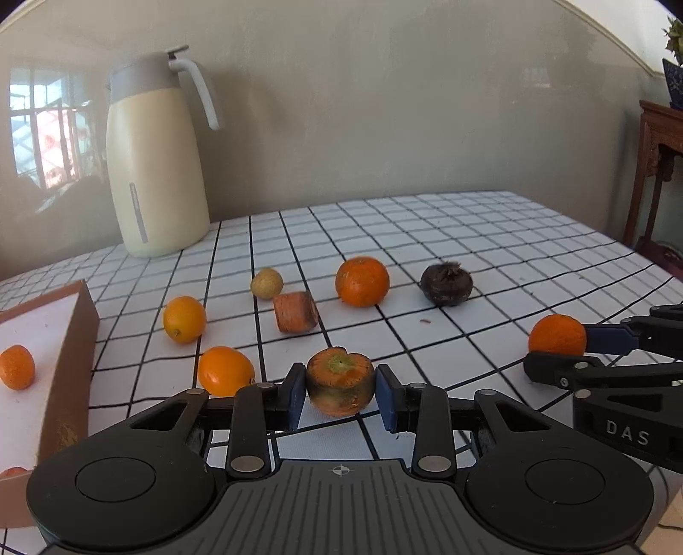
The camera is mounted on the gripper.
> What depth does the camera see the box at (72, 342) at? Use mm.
about 167 millimetres
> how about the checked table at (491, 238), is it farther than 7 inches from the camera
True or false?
true
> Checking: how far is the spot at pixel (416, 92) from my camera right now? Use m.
about 0.483 metres
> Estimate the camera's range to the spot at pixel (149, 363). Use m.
about 0.204 metres
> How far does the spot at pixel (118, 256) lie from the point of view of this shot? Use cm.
about 39.2 centimetres
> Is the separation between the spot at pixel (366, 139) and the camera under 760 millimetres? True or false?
true
